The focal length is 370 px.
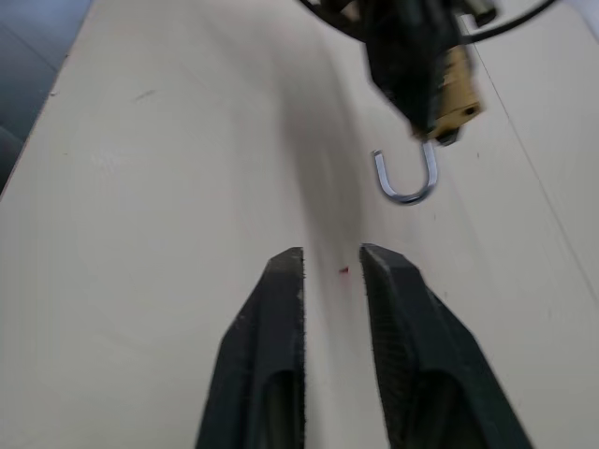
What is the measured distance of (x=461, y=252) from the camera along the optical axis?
0.830ft

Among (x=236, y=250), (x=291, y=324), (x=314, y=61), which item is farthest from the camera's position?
(x=314, y=61)

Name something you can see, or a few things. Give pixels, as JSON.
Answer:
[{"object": "shackle", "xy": [406, 198]}]

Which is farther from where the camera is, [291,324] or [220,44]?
[220,44]

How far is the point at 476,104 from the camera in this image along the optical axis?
0.395 feet

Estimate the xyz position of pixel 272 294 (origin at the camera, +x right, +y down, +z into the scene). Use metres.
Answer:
(-0.005, 0.014, 0.073)

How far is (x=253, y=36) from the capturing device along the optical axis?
0.903 ft

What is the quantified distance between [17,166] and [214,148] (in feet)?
0.31

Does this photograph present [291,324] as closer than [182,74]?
Yes

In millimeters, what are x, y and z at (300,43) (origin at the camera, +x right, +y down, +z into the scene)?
(4, -142, 293)

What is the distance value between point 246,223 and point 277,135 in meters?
0.07

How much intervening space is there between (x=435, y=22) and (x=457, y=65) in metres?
0.01

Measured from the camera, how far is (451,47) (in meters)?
0.12

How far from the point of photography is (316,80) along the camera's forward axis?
280 millimetres

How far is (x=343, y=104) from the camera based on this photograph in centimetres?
28.0

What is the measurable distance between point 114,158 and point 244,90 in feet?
0.32

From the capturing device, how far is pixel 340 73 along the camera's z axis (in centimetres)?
29.5

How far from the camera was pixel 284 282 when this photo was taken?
7.6cm
